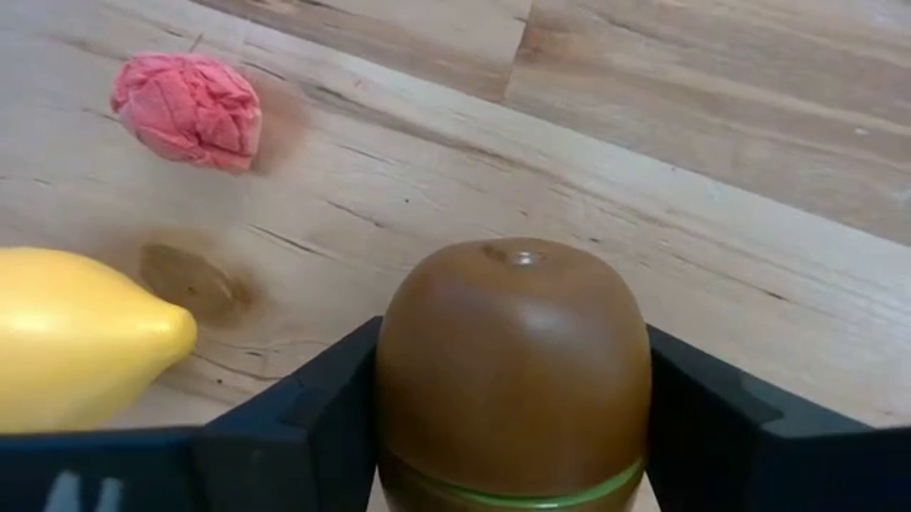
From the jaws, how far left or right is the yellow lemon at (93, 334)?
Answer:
8.2 cm to the left.
